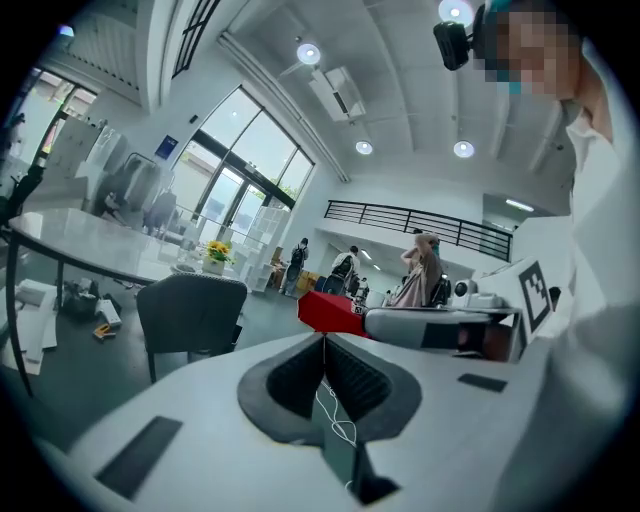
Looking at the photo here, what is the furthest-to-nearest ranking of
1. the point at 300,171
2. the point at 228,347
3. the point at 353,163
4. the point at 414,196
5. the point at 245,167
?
the point at 353,163, the point at 300,171, the point at 414,196, the point at 245,167, the point at 228,347

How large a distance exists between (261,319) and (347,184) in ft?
18.494

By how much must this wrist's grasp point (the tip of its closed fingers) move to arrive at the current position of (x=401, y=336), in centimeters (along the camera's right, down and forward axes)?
(5.2, 0.7, -1.1)

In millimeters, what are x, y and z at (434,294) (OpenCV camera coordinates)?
(858, 291, 986)

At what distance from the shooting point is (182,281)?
1.219 feet

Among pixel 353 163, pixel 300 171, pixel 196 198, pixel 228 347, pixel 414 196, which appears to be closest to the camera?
pixel 228 347

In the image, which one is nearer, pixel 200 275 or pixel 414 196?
pixel 200 275

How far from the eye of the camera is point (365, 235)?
4699 mm

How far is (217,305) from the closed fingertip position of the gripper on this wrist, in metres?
0.606

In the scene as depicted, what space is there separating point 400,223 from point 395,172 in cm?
207.5

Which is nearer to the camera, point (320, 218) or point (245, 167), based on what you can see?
point (245, 167)

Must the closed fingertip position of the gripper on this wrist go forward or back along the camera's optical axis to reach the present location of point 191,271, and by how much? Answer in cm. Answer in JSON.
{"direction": "forward", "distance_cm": 46.2}

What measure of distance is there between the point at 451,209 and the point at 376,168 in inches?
122.07

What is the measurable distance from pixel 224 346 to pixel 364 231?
15.380 ft

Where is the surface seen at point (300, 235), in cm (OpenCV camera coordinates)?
(-77.3, -74.6, 526.5)

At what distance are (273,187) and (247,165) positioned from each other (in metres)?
1.006

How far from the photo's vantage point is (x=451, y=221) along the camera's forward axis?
347.1 cm

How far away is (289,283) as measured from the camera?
392.1 cm

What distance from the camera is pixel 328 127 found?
4326mm

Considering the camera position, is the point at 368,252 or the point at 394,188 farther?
the point at 368,252

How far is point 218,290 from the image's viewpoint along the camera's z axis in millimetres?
493

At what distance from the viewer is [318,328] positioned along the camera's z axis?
4.084 feet

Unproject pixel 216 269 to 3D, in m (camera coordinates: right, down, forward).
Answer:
(-0.585, 0.072, 0.735)

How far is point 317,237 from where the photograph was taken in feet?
19.640

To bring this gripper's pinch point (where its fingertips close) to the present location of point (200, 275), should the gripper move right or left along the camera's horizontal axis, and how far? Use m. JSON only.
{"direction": "left", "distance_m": 0.410}

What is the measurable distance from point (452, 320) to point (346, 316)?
1.171m

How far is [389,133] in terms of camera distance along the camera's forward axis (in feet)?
13.122
